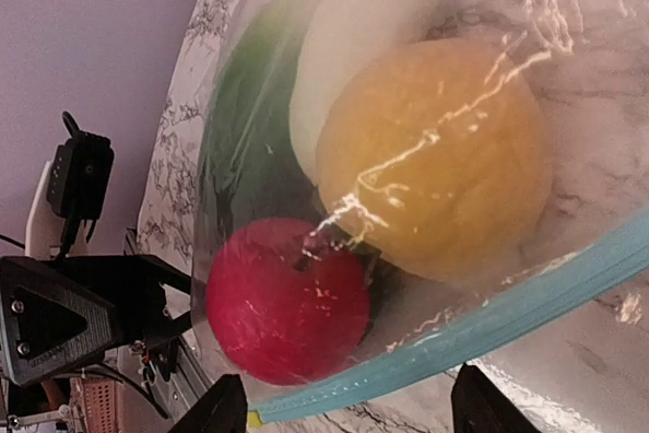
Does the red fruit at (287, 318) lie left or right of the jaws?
left

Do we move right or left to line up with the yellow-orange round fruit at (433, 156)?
right

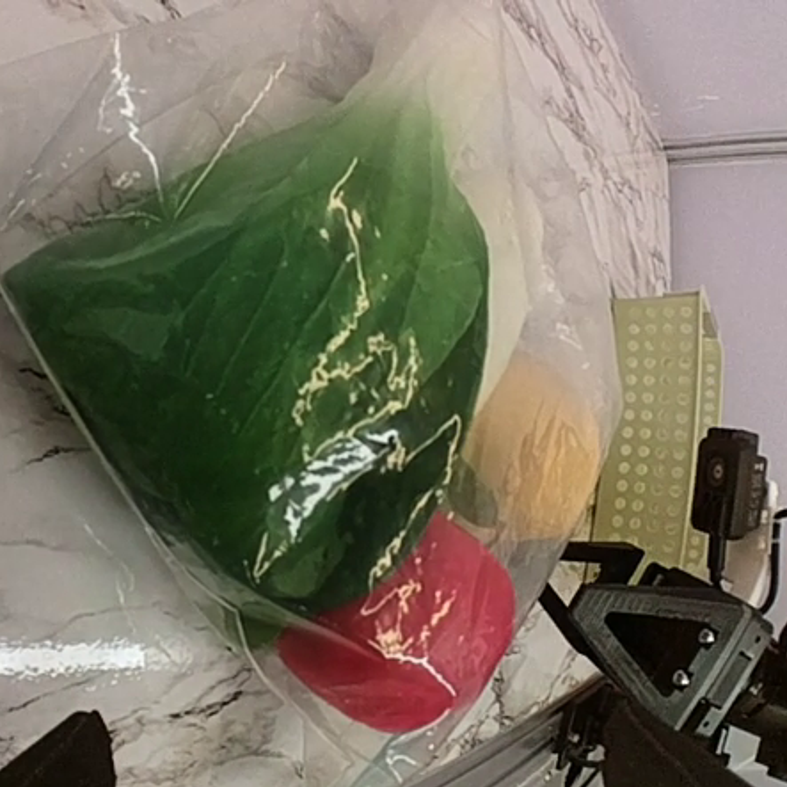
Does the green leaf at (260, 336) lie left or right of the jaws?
left

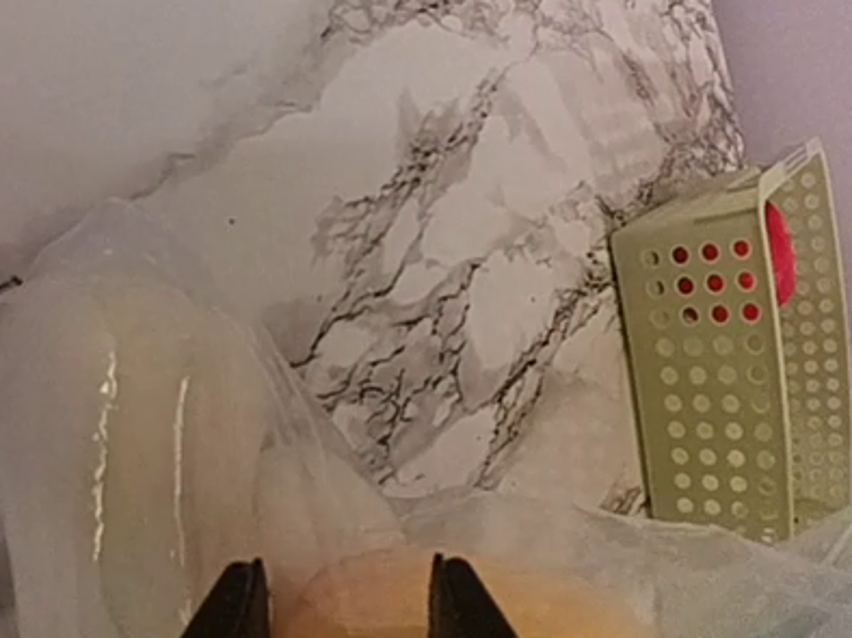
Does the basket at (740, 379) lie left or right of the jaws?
right

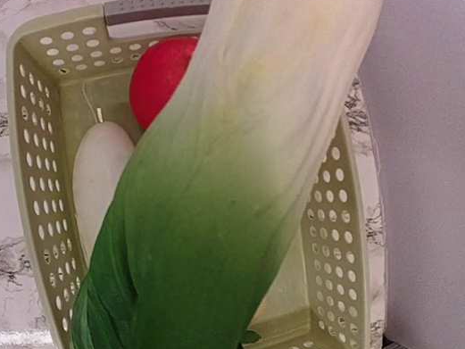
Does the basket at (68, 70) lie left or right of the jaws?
left

